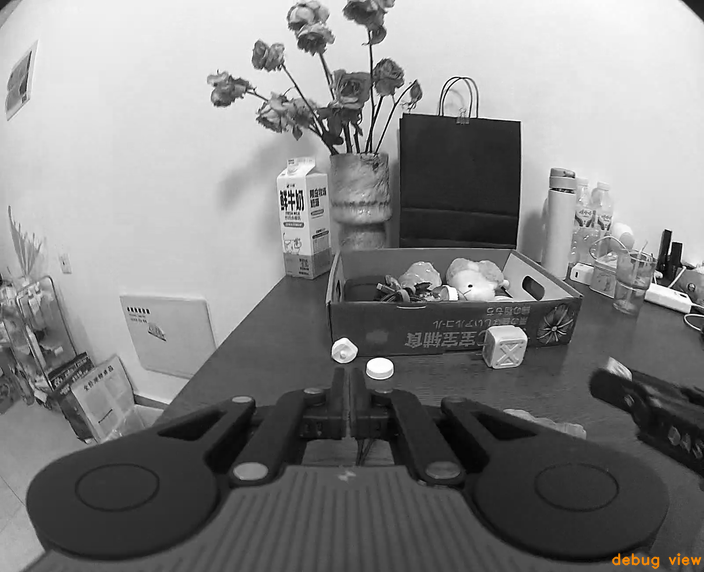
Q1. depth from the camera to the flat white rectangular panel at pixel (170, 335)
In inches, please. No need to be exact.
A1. roughly 40 inches

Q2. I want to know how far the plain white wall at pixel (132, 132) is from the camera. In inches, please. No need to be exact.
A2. roughly 31 inches

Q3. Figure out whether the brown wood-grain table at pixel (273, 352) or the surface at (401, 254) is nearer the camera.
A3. the brown wood-grain table at pixel (273, 352)

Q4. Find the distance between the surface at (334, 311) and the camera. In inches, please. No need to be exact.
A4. roughly 14 inches

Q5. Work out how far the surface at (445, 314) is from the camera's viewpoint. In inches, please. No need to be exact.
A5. roughly 14 inches

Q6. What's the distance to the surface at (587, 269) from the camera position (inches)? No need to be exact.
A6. roughly 23 inches

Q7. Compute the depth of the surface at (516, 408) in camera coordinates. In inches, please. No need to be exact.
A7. roughly 11 inches

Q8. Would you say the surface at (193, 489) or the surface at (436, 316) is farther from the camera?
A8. the surface at (436, 316)

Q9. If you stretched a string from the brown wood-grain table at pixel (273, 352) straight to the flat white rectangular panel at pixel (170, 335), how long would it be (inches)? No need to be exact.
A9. roughly 32 inches

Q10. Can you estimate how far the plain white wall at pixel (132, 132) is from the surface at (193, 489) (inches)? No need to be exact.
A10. roughly 44 inches

